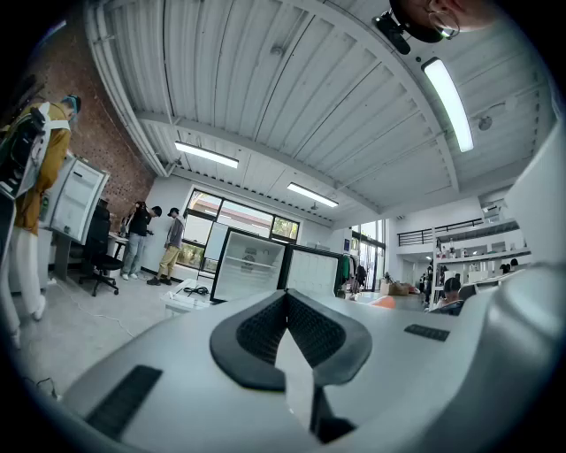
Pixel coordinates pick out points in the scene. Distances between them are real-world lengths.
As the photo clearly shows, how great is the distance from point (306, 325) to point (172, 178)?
14.789 ft

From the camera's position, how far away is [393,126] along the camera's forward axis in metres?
1.148

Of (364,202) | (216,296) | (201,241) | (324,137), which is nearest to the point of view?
(216,296)

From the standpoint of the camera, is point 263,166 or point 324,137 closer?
point 324,137

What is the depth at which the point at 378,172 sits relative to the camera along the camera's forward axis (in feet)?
6.525

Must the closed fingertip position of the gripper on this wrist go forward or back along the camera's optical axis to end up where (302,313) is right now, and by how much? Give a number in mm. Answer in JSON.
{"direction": "back", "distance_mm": 28}

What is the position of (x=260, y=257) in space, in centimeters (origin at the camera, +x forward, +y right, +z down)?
(102.3, -18.6, 24.7)

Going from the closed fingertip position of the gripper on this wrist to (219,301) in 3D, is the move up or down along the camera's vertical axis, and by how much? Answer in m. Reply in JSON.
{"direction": "down", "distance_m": 0.389}

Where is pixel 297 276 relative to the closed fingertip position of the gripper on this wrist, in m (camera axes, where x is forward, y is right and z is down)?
(0.709, 0.077, 0.272)

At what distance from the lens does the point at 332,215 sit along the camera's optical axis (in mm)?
4165

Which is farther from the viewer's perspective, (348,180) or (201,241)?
(201,241)

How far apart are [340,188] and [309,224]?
6.523ft

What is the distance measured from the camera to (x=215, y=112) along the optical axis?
4.771 feet

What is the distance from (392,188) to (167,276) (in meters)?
5.133

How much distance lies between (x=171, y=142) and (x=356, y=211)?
482.7 cm

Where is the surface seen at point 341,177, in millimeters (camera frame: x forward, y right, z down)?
(2405, 1121, -941)

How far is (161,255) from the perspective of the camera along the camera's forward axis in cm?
264.2

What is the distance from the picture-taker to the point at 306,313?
7.9cm

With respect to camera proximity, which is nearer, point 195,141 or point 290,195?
point 195,141

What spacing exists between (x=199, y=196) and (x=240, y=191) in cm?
125.5

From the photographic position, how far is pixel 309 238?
425.7cm

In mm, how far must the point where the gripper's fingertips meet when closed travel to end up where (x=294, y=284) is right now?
761

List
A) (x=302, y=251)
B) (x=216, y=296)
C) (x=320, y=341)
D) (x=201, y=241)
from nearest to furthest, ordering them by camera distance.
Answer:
(x=320, y=341)
(x=216, y=296)
(x=302, y=251)
(x=201, y=241)

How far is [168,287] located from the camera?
6.960 ft

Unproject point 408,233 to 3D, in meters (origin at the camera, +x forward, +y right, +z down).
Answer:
(3.823, 4.494, 0.276)

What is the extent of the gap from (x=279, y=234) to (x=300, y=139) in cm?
284.0

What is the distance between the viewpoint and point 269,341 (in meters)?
0.076
